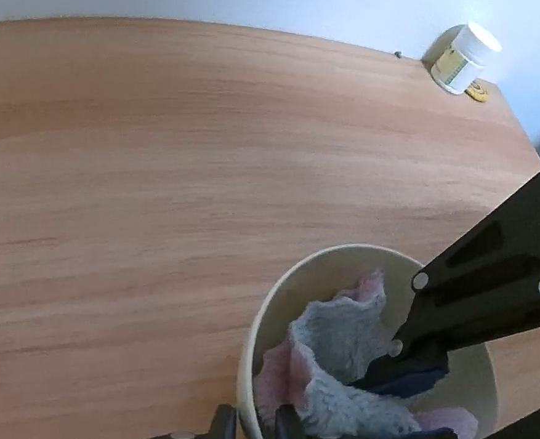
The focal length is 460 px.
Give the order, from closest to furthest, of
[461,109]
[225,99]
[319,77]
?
1. [225,99]
2. [319,77]
3. [461,109]

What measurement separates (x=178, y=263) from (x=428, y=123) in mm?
267

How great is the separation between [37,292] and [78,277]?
2.2cm

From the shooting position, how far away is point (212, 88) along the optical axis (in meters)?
0.311

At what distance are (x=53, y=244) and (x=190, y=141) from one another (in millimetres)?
107

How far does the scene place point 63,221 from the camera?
8.75 inches

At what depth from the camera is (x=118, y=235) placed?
23.0 cm

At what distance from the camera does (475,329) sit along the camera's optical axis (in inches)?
6.36

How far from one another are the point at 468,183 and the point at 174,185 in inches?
9.70

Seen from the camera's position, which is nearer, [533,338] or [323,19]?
[533,338]

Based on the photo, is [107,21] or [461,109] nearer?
[107,21]

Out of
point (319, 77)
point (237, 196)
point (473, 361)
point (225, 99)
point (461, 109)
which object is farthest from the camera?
point (461, 109)

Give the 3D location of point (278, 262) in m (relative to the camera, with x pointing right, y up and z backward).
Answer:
(0.004, -0.024, -0.256)

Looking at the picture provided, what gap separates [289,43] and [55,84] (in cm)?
19.5

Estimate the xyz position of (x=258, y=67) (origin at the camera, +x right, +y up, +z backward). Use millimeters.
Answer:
(-8, 117, -340)

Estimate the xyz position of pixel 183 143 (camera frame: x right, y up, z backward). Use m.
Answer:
(-0.052, 0.048, -0.276)

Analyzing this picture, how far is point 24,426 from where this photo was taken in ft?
0.542

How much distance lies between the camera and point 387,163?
335mm

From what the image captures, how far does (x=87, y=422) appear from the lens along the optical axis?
0.582 ft

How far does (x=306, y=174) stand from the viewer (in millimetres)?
298

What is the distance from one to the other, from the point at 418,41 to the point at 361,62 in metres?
0.076

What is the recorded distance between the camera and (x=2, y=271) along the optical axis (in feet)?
0.647

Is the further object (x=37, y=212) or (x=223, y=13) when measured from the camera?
(x=223, y=13)
